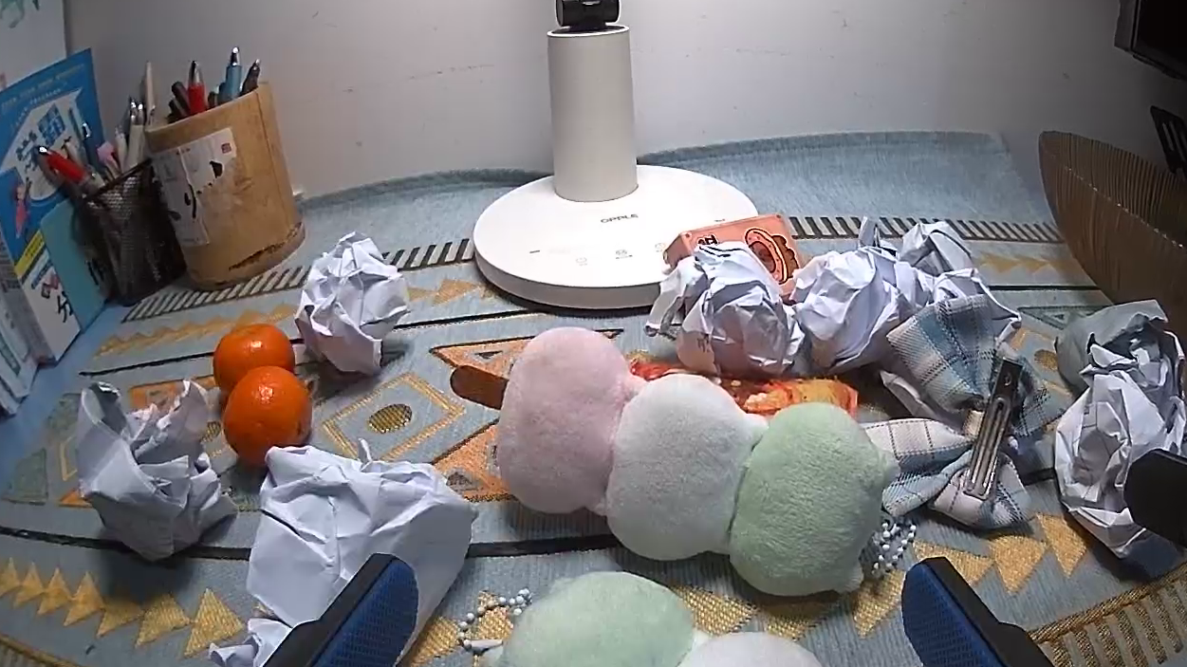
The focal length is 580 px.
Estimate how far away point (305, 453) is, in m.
0.126
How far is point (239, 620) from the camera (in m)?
0.144
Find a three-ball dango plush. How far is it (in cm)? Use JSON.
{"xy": [685, 476], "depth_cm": 15.4}
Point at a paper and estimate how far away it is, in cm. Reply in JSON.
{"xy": [353, 301], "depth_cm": 21.3}
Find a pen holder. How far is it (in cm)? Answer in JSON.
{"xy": [221, 168], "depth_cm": 26.5}
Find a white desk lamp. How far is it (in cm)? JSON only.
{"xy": [579, 236], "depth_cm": 29.2}
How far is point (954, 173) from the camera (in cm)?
39.0
